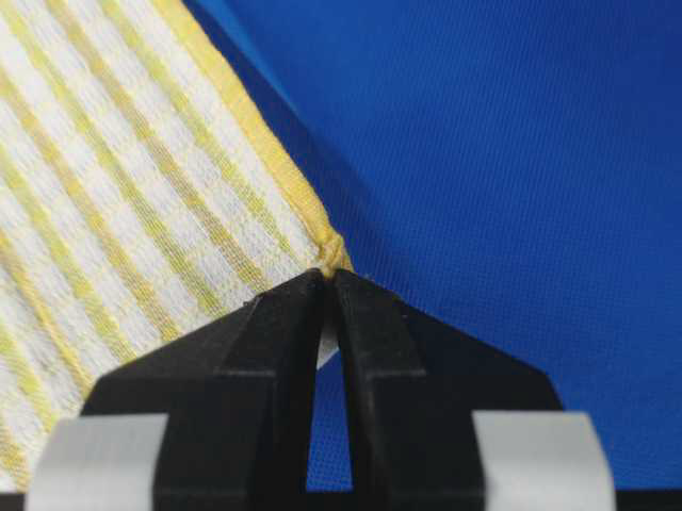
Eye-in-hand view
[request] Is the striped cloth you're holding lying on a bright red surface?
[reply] No, the surface around the striped cloth is blue.
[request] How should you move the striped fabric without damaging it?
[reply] Keep a gentle grip on the corner and lift slowly.
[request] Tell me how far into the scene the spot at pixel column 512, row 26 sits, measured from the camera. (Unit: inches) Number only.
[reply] 8.2
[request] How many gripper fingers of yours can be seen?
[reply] Two fingers.
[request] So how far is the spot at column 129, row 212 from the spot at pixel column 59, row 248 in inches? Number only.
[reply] 0.8
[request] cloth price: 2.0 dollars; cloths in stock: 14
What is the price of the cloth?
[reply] The cloth costs 2.0 dollars.
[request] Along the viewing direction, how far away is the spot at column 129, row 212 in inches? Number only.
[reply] 7.3
